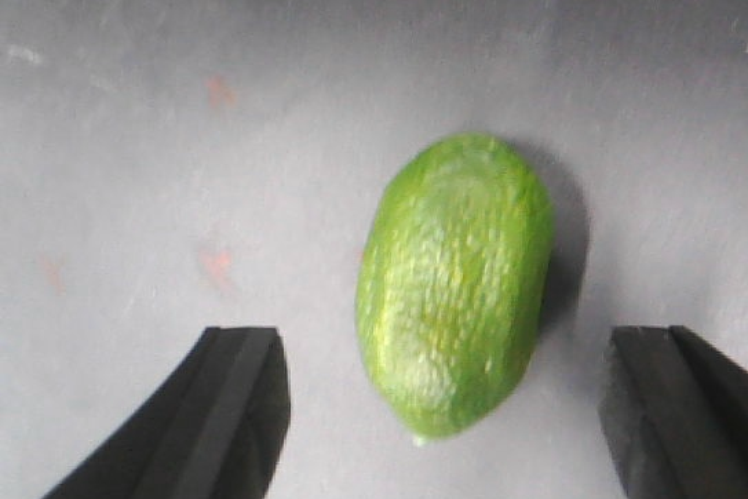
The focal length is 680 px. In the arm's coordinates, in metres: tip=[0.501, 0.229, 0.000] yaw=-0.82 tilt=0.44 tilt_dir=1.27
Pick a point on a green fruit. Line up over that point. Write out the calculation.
Green fruit: at (458, 252)
Going straight down, the gripper lands at: (480, 319)
Gap right in the picture ~ -0.006 m
Gap up in the picture ~ 0.017 m
Picture right, in the arm's axes = (cos(yaw), sin(yaw)) = (cos(-0.82), sin(-0.82)) = (0.682, -0.731)
Picture up, in the arm's axes = (-sin(yaw), cos(yaw)) = (0.731, 0.682)
Move = gap right * picture right + gap up * picture up = -0.006 * (0.682, -0.731) + 0.017 * (0.731, 0.682) = (0.008, 0.016) m
New position = tip + move = (0.501, 0.229) + (0.008, 0.016) = (0.509, 0.245) m
Distance to move = sqrt(0.008**2 + 0.016**2) = 0.018 m
Lined up already (within 0.02 m)? 0.018 < 0.02, so yes
